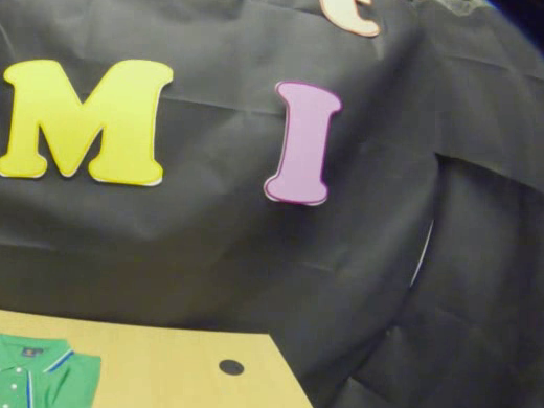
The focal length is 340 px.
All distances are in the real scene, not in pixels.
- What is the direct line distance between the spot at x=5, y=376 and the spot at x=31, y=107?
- Approximately 61.6 cm.
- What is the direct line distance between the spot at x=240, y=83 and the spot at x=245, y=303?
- Approximately 56.9 cm.
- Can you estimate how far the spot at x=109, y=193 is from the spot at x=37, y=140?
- Approximately 20.3 cm.
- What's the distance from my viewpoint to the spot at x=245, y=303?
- Approximately 76.5 cm.
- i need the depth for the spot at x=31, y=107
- Approximately 55.1 cm.
